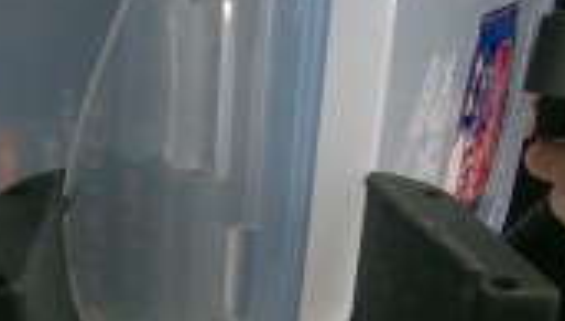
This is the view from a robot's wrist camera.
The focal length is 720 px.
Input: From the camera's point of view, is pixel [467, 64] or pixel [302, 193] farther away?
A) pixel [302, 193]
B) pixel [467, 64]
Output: B
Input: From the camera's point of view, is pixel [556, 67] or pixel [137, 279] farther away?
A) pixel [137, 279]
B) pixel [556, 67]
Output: B
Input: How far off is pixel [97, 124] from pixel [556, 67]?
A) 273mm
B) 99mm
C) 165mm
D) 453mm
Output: C
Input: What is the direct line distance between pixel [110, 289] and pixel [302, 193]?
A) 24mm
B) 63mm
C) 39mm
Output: C
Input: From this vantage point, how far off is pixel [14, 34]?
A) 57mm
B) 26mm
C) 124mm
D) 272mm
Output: C
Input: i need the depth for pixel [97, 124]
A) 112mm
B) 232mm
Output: A
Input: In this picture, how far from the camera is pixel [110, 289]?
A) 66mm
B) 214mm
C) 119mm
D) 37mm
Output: C
